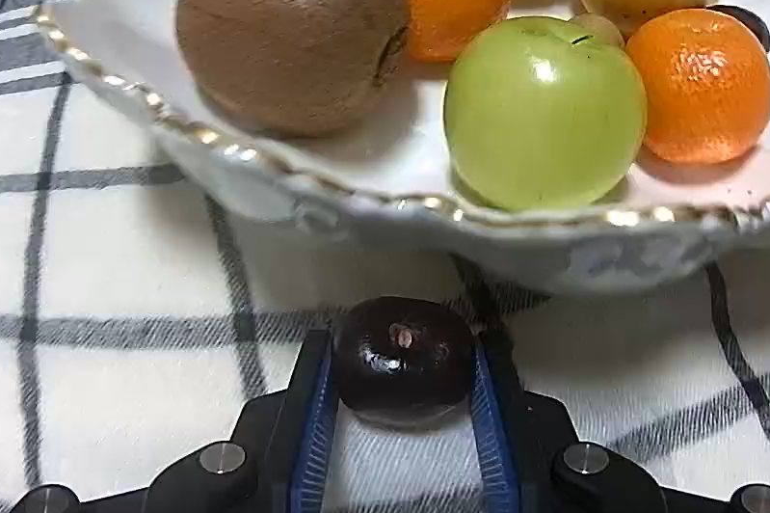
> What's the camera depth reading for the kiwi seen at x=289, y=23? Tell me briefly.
The estimated depth of the kiwi seen at x=289, y=23 from the camera is 5.0 in.
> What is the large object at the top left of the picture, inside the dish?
It is a brown, rounded fruit that looks like a kiwi.
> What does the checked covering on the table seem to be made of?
It seems to be made of woven fabric.
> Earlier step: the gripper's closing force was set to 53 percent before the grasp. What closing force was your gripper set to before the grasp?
53 percent
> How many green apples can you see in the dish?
Just one
